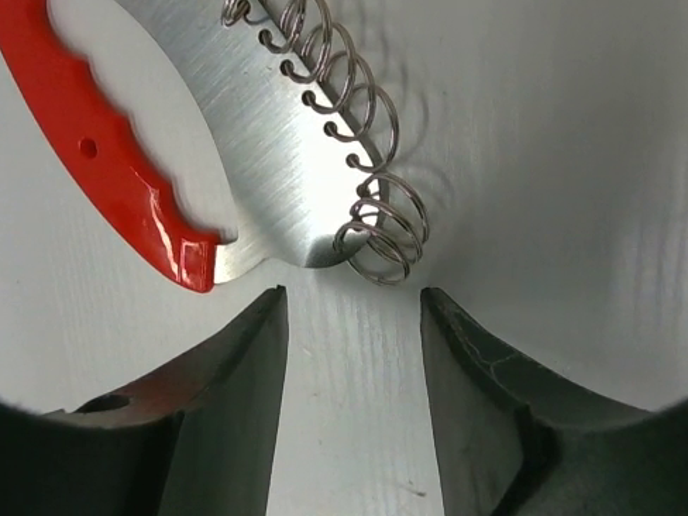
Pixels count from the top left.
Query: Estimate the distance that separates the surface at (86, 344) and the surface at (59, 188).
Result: 2.4 in
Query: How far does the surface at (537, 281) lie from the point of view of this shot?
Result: 5.5 in
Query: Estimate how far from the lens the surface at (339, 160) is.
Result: 5.9 in
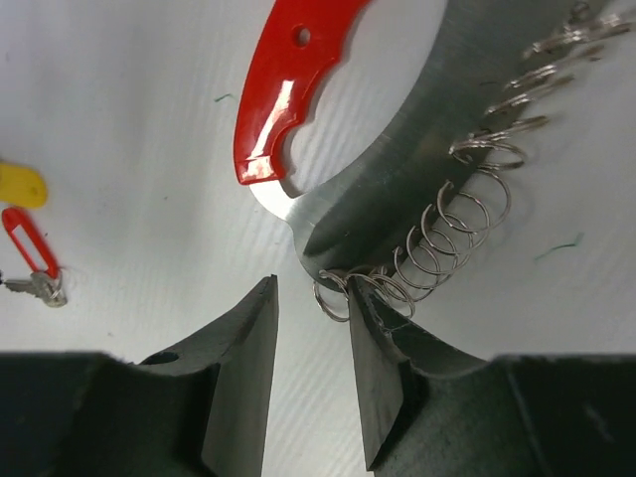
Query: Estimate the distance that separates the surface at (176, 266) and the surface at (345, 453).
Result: 4.9 in
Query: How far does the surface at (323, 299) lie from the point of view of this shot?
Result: 6.7 in
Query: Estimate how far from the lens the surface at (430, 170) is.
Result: 5.4 in
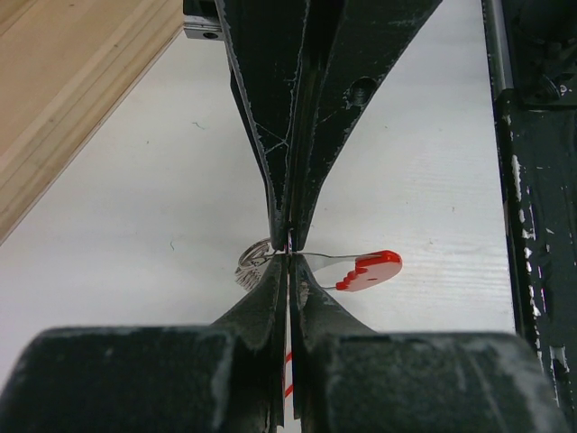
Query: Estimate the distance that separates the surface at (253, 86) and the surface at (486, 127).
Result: 13.0 in
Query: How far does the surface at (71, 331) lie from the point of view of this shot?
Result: 1.3 in
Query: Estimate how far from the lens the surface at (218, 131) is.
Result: 14.9 in
